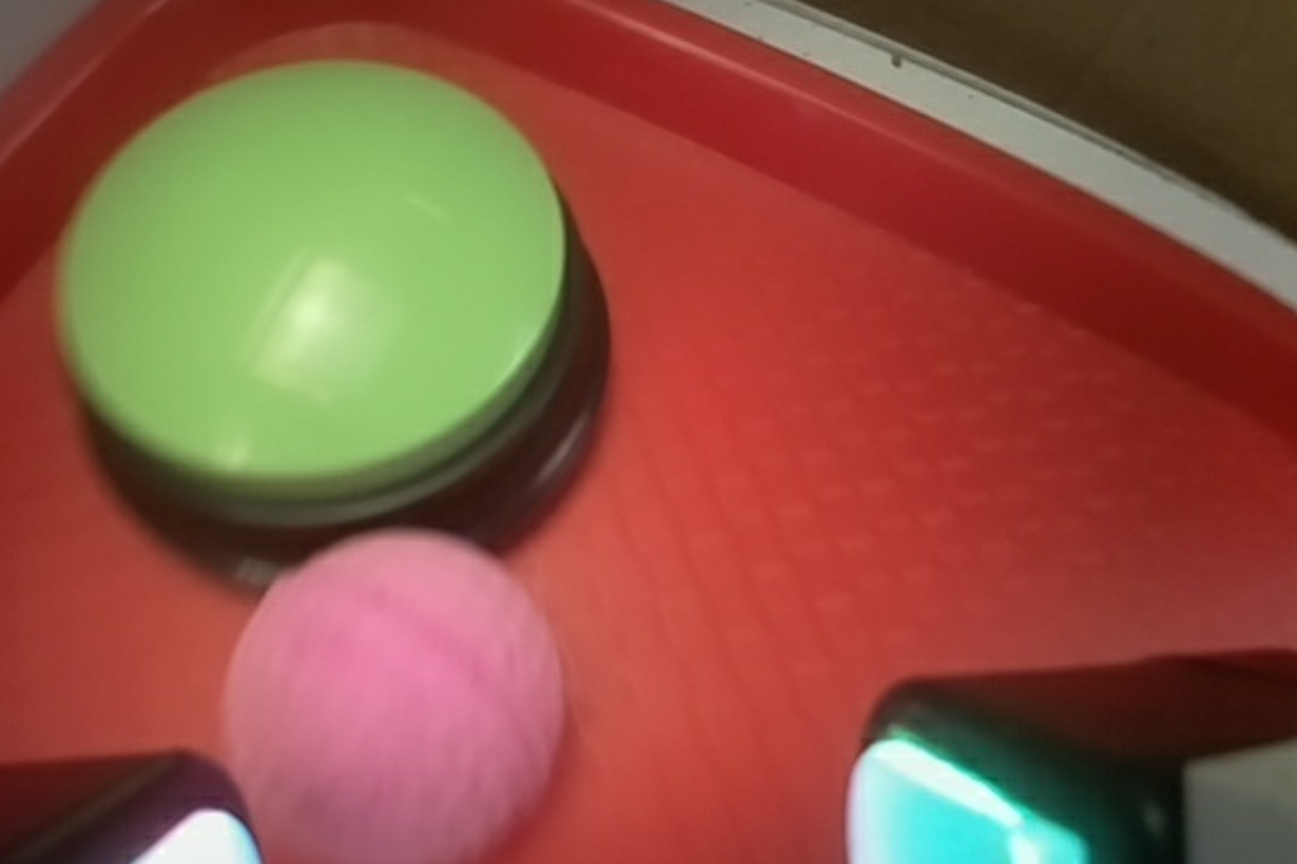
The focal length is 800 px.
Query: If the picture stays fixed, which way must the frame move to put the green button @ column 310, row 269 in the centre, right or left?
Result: Left
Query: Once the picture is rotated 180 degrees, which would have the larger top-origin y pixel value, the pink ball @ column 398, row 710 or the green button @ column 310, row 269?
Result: The green button
